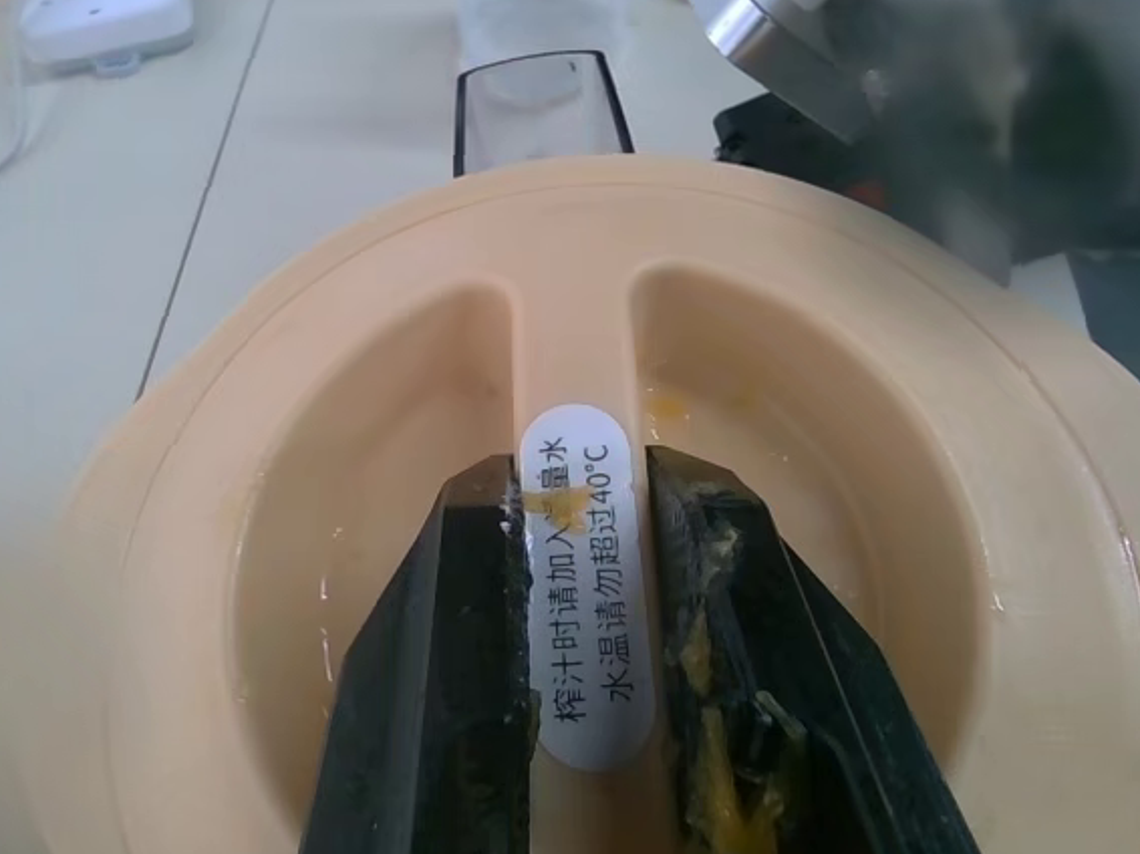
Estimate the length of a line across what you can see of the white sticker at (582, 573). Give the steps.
True span ≈ 4.1 cm
Endpoints: (566, 405), (601, 770)
Span in pixels = √((601 - 566)² + (770 - 405)²) = 367 px
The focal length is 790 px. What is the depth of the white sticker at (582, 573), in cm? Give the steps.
Depth = focal length · true span / span in pixels = 790 · 4.1 / 367 = 8.8 cm
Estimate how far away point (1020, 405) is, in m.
0.098
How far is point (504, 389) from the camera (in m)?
0.117
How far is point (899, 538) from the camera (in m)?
0.101
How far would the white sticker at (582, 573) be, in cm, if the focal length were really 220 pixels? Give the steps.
Depth = focal length · true span / span in pixels = 220 · 4.1 / 367 = 2.5 cm
